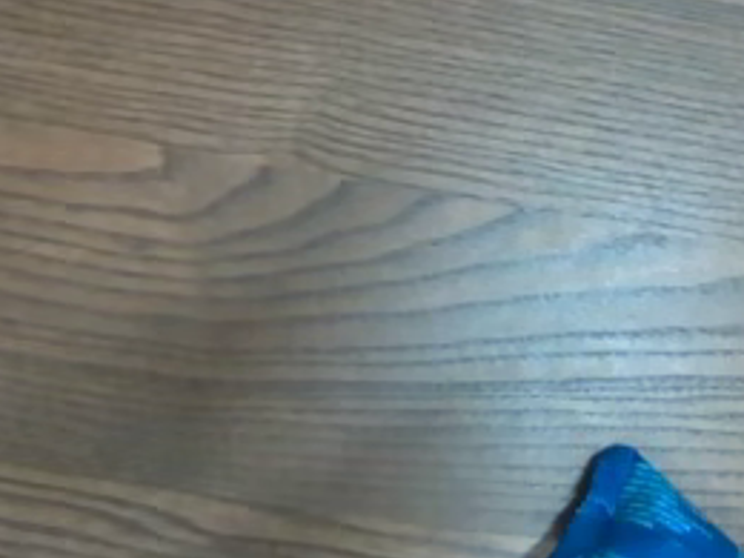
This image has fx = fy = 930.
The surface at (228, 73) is 0.000 meters above the table.
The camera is 0.342 meters above the table.
